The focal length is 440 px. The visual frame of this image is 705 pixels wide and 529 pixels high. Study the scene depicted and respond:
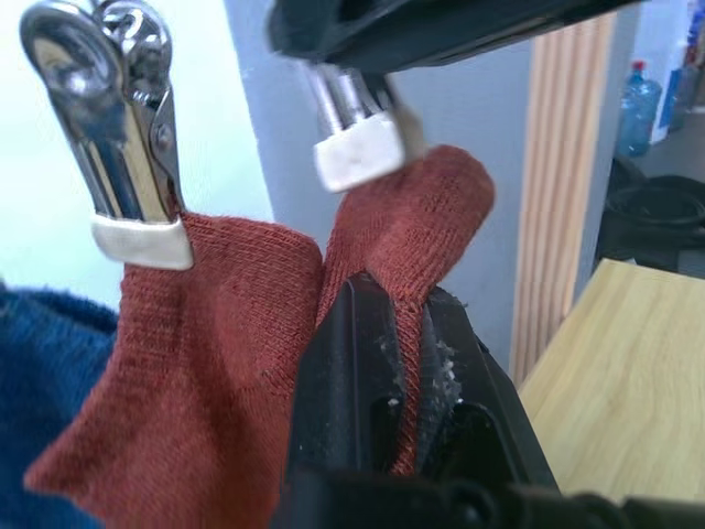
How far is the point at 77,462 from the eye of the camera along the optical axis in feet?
0.31

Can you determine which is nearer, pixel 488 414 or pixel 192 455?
pixel 488 414

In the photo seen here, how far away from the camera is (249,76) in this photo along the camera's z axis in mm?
784

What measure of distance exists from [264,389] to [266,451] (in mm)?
19

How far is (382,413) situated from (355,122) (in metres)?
0.06

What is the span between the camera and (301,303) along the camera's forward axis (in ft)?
0.33

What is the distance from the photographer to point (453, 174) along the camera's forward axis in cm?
9.2

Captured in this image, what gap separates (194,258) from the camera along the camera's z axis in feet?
0.31

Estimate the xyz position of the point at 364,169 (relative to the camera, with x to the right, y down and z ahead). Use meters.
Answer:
(0.003, -0.021, 0.096)

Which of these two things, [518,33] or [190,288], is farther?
[190,288]

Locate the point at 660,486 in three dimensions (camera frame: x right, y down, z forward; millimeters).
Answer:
(170, 120, 231)

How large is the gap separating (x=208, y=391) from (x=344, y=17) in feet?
0.28

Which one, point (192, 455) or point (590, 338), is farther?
point (590, 338)

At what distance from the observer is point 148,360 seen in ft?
0.32

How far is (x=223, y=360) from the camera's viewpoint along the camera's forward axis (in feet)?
0.34

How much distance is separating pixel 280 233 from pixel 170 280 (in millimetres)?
26

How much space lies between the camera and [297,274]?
0.326 feet
